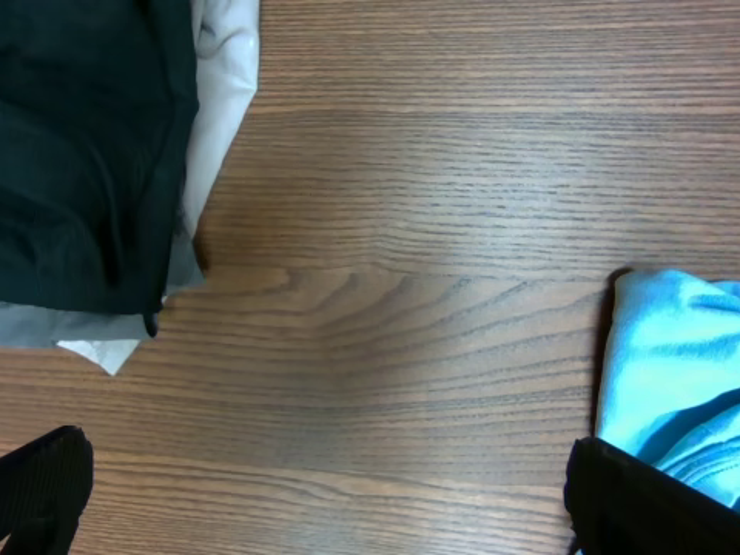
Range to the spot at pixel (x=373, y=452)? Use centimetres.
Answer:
29.8
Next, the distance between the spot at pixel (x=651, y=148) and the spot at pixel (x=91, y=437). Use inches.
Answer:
14.5
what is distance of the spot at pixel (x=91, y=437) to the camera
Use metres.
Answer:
0.305
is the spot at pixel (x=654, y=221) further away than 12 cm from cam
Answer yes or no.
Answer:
Yes.
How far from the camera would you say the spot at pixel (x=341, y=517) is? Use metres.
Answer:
0.303
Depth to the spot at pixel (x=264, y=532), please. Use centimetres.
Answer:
30.6
